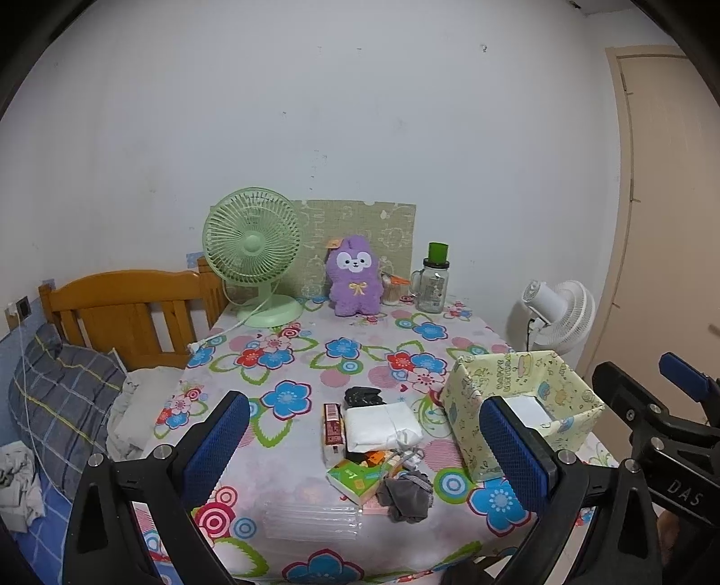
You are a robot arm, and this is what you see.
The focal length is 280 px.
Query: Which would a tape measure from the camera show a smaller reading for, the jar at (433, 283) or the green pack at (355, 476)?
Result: The green pack
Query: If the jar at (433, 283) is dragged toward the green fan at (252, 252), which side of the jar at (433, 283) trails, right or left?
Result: Right
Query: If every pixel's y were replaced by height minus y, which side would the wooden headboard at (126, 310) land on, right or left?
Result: Left
